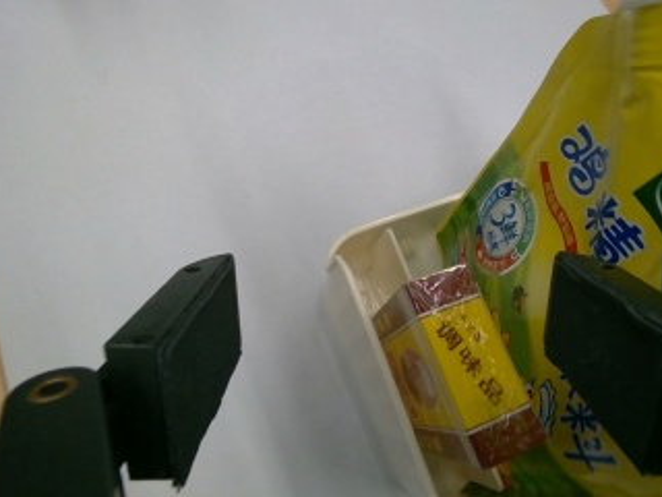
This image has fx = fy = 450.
- Could you estimate how far the small yellow box seen at 458,361 is from the camera?
- Roughly 13.8 centimetres from the viewpoint.
- The cream bin seen at 354,311 closer than the yellow-green pouch seen at 627,156?
- no
- Depth order question: does the spot at 112,274 come after the spot at 646,355 going away from the camera?
- yes
- Find the distance between the spot at 367,172 and the camera.
- It's roughly 29.8 centimetres from the lens.
- Estimate, in the real 3D scene, the distance from the yellow-green pouch seen at 627,156 to the small yellow box seen at 458,361.
- Close to 7.6 centimetres.
- From this vantage point, how far off is the spot at 292,369?
- Roughly 24.9 centimetres from the viewpoint.
